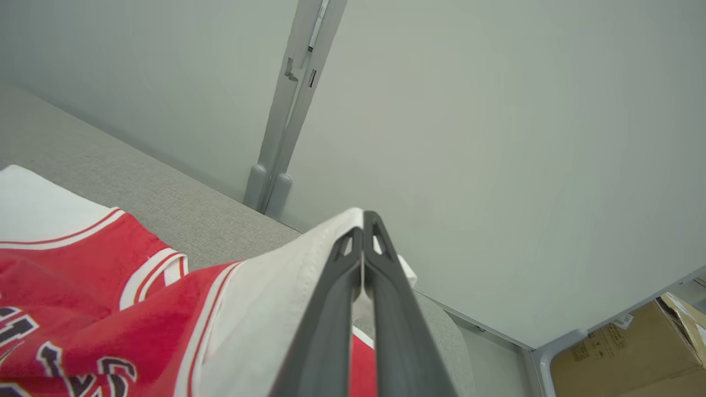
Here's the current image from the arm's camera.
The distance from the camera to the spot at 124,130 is 65.0 cm.
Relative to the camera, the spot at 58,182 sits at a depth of 26.6 cm.
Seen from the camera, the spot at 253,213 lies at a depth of 37.1 cm.
